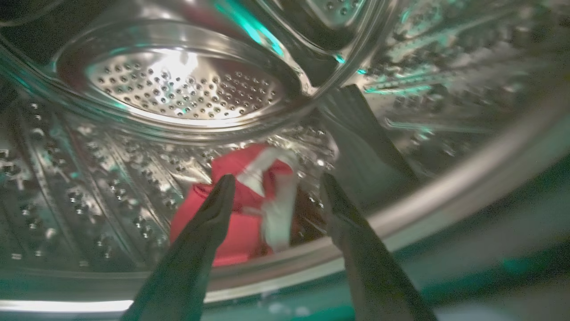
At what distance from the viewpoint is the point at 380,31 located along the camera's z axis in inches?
9.35

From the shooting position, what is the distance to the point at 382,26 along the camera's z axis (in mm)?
234

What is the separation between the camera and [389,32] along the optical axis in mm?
232
